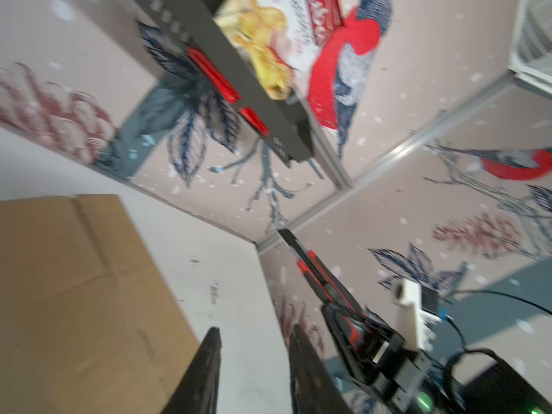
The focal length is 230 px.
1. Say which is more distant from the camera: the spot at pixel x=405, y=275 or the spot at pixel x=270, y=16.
spot at pixel x=405, y=275
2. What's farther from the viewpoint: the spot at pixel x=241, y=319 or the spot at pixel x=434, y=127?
spot at pixel x=434, y=127
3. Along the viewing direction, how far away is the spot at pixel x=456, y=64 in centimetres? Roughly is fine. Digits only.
66
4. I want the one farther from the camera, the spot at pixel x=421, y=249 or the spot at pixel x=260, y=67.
spot at pixel x=421, y=249
